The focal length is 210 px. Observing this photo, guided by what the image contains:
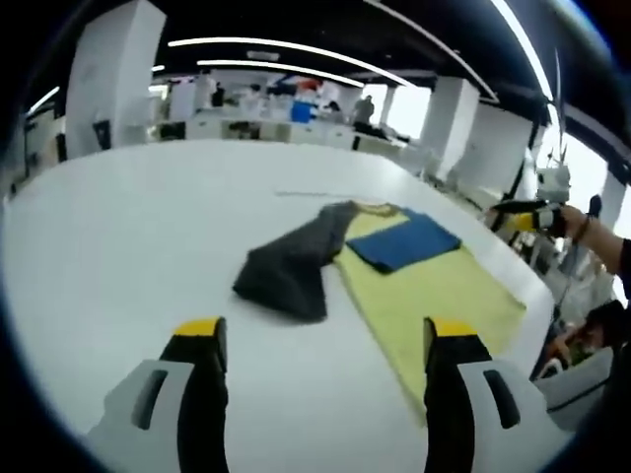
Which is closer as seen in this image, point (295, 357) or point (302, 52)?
point (295, 357)

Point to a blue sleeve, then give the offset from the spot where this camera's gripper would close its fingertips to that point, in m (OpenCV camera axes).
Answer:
(404, 240), offset (0.164, -0.031, 0.269)

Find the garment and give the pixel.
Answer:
[424,286]

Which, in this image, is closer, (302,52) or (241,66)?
(302,52)

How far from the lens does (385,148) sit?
2912 mm

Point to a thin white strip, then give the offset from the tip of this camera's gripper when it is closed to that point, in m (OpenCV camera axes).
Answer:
(306, 193), offset (-0.038, -0.139, 0.366)

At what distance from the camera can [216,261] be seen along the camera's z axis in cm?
25.2

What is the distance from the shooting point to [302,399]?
0.452 feet

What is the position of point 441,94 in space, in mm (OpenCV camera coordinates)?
(2557, -2971, 3285)

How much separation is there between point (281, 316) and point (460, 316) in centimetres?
25.9

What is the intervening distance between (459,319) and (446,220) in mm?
394

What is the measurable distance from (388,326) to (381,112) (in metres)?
6.752

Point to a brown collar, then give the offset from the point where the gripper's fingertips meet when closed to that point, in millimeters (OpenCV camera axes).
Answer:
(373, 208), offset (122, -105, 367)

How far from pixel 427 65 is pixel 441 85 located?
57.7 cm

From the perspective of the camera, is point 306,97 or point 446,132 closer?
point 446,132

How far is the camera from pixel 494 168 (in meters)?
3.306

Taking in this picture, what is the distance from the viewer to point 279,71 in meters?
5.065

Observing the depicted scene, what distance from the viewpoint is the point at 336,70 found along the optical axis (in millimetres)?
5226

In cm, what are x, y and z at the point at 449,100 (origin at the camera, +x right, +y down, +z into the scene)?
(262.7, -273.7, 315.0)

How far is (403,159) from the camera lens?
7.887 feet

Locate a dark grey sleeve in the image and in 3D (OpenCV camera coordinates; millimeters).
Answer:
(286, 271), at (-45, 49, 249)

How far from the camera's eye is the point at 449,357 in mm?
61
